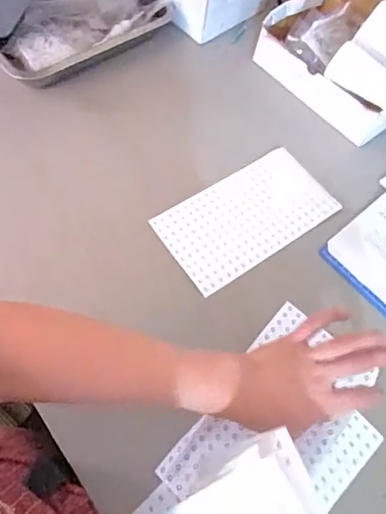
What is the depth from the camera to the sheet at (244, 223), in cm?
60.7
